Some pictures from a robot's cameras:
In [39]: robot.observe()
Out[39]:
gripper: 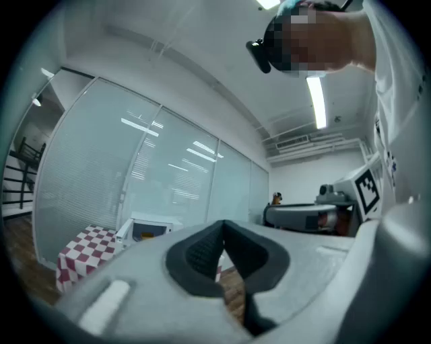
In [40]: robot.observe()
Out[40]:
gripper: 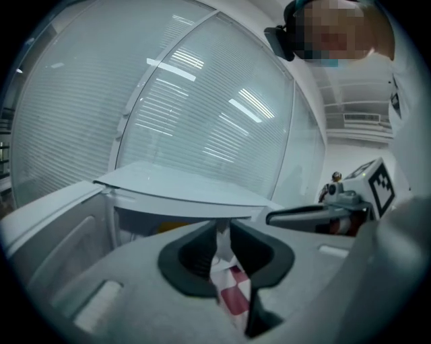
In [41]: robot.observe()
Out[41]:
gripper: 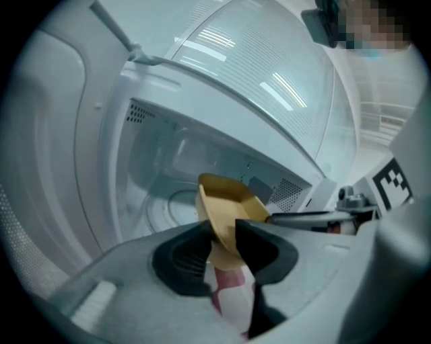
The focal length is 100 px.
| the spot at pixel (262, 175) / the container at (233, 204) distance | 18 centimetres. |
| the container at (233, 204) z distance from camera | 18 centimetres. |
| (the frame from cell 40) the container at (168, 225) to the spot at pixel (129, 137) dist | 41 centimetres. |
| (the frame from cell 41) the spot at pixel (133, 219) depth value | 12 centimetres. |
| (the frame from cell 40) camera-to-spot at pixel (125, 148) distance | 35 centimetres. |
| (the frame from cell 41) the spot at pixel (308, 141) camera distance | 60 centimetres. |
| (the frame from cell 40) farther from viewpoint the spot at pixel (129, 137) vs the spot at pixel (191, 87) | The spot at pixel (191, 87). |
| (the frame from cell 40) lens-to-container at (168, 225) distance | 35 centimetres. |
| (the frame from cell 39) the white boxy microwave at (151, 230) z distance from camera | 94 centimetres. |
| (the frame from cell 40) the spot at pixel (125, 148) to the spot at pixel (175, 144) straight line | 23 centimetres. |
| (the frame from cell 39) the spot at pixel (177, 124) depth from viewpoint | 143 centimetres. |
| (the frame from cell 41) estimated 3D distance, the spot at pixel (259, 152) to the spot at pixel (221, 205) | 11 centimetres. |
